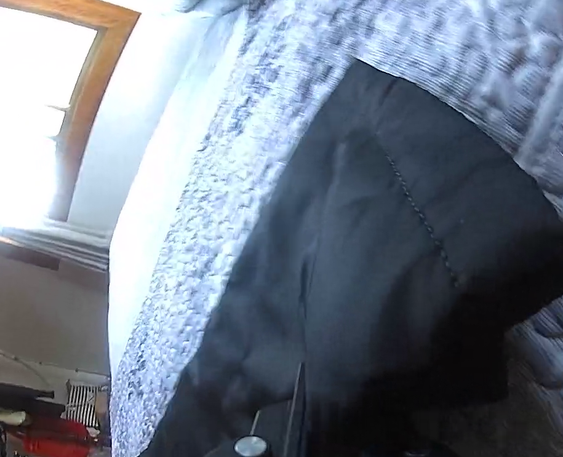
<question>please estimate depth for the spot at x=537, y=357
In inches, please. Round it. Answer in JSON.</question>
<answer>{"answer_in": 4}</answer>
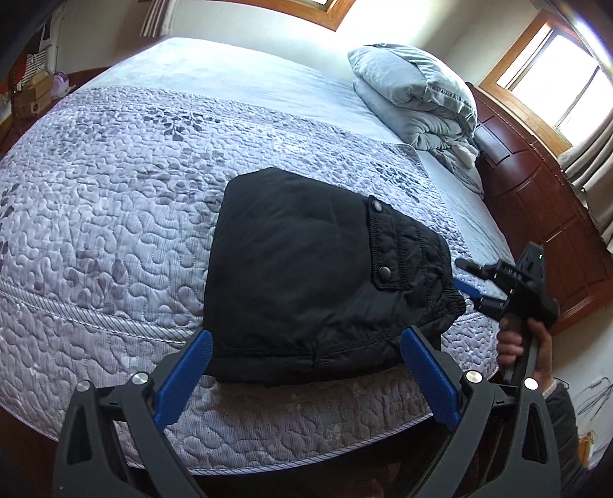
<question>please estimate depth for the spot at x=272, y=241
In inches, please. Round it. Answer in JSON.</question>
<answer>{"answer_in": 9}</answer>
